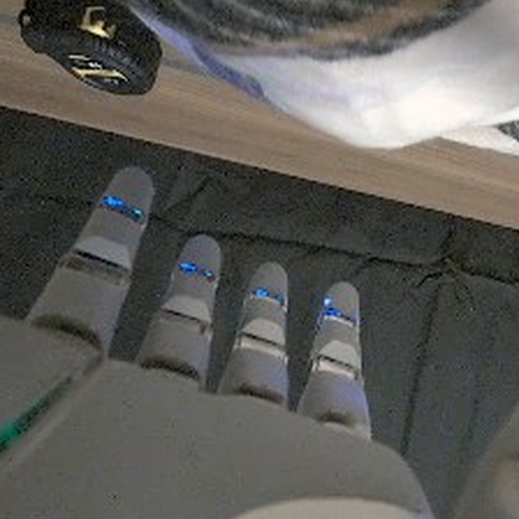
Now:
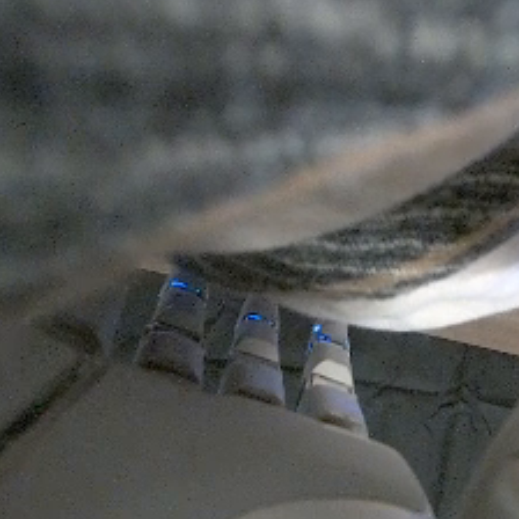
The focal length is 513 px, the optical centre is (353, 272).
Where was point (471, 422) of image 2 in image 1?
[454, 293]
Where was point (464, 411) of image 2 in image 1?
[448, 281]
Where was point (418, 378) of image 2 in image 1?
[404, 250]
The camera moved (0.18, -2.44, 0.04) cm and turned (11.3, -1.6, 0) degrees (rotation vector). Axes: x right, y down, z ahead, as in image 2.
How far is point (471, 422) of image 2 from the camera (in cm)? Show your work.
Same point in image 1: (454, 293)
Lens distortion: small, but non-square pixels can throw off triangulation
Depth ≈ 76.3 cm
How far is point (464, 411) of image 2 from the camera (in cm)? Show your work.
Same point in image 1: (448, 281)
Lens distortion: small, but non-square pixels can throw off triangulation
Depth ≈ 76.3 cm
